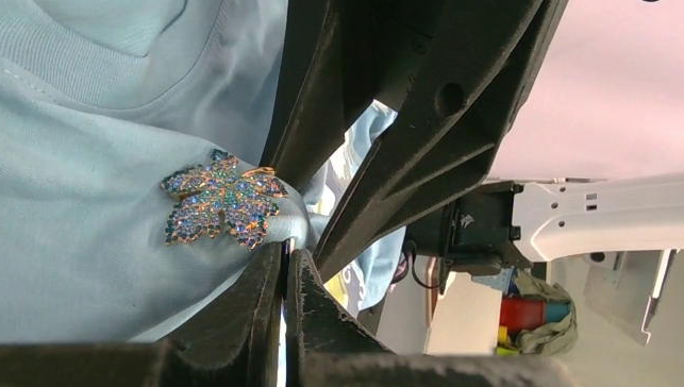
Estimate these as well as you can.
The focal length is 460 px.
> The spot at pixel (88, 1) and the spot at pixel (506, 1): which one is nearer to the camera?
the spot at pixel (506, 1)
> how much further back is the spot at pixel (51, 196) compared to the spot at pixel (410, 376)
9.8 centimetres
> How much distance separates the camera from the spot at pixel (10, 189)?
12.0 centimetres
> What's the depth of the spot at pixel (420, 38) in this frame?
15.5 centimetres
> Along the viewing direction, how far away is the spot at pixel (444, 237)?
48.5 centimetres
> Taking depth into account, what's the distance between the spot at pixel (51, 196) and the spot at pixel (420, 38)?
12.7 centimetres
